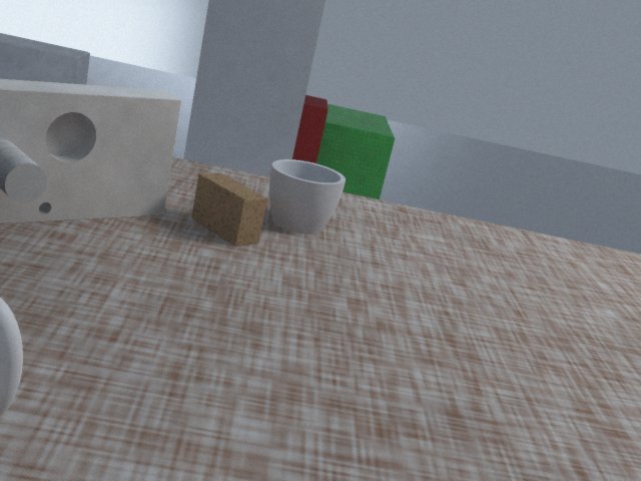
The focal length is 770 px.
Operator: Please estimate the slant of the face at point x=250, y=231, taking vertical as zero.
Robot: about 0 deg
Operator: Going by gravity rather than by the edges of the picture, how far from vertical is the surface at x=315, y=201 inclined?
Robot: about 7 deg
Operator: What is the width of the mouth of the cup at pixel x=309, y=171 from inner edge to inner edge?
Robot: about 0.06 metres
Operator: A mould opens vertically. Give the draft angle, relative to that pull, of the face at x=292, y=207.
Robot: about 12 deg
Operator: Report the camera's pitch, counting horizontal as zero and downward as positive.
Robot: about 20 deg
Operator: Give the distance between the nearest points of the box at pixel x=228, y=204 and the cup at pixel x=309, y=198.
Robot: about 0.04 metres
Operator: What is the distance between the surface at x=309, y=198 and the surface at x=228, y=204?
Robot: about 0.07 metres
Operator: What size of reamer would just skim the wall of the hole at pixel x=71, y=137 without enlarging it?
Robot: about 0.04 metres
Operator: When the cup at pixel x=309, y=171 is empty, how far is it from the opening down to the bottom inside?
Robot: about 0.05 metres
